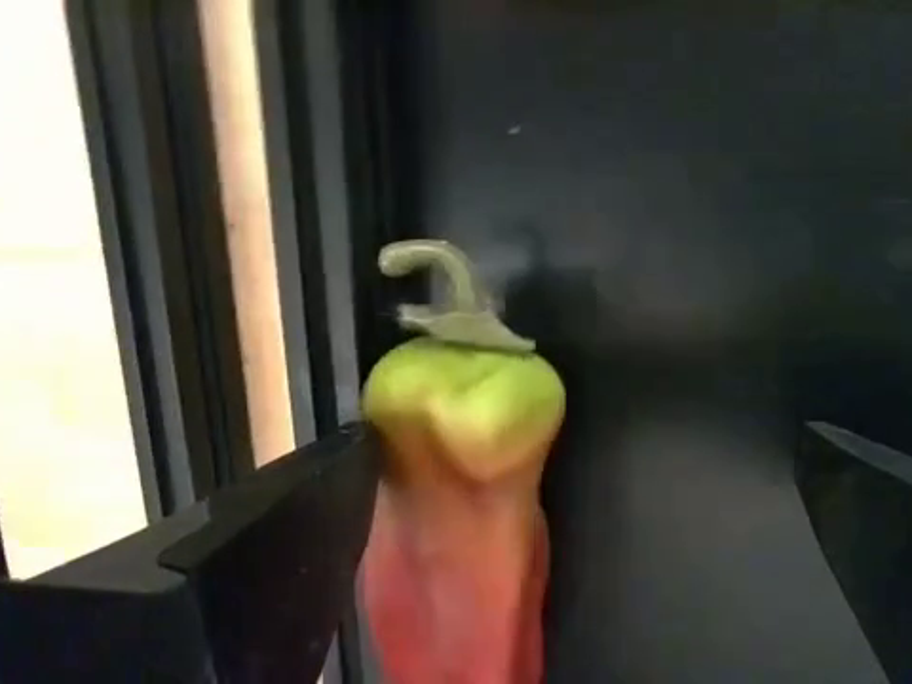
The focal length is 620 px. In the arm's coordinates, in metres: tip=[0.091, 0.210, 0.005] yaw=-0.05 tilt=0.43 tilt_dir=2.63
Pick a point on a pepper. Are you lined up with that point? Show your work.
Pepper: at (462, 392)
Spot straight below the gripper: (614, 436)
Offset right in the picture ≈ -0.016 m
Offset up in the picture ≈ 0.014 m
Picture right, in the arm's axes = (cos(yaw), sin(yaw)) = (cos(-0.05), sin(-0.05)) = (0.999, -0.050)
Picture up, in the arm's axes = (-sin(yaw), cos(yaw)) = (0.050, 0.999)
Move = offset right × picture right + offset up × picture up = -0.016 × (0.999, -0.050) + 0.014 × (0.050, 0.999) = (-0.015, 0.015) m
Target = tip + move = (0.091, 0.210) + (-0.015, 0.015) = (0.076, 0.225) m
Distance to move = √((-0.015)² + 0.015²) = 0.021 m
Lined up (within 0.02 m)? 0.021 ≥ 0.02, so no
